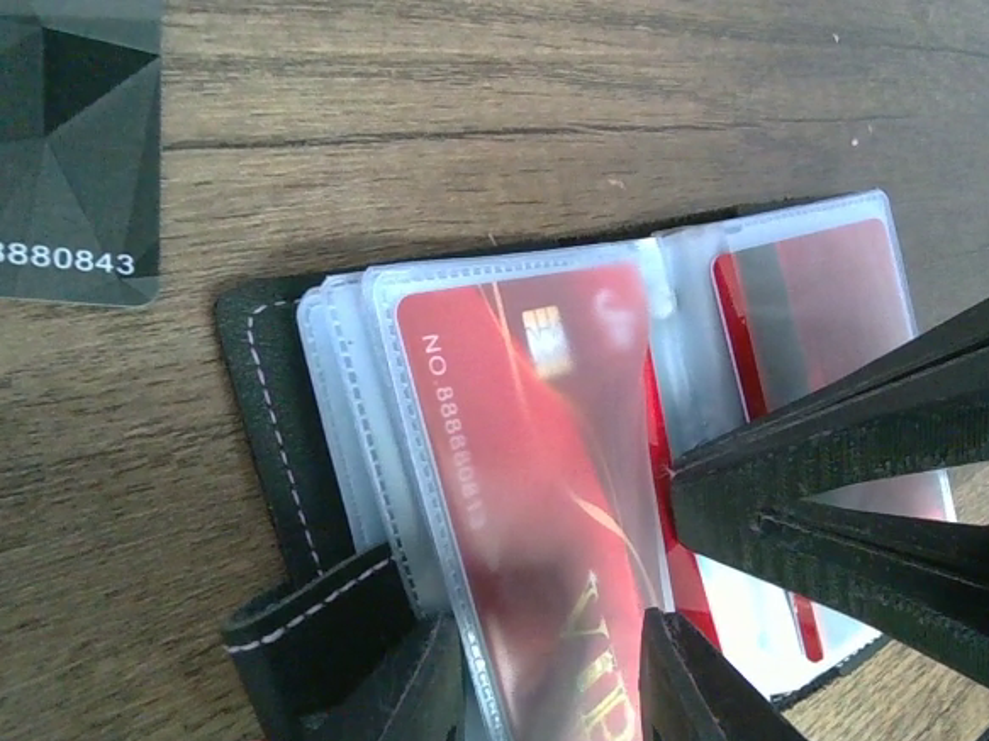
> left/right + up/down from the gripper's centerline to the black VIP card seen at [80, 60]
left: 6.2 cm / up: 7.7 cm
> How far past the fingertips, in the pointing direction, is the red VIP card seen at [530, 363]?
~2.4 cm
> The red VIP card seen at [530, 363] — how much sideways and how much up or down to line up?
left: 0.4 cm / up: 3.5 cm
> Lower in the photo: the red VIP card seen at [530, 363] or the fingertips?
the fingertips
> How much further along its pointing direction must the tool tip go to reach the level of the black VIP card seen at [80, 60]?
~2.6 cm
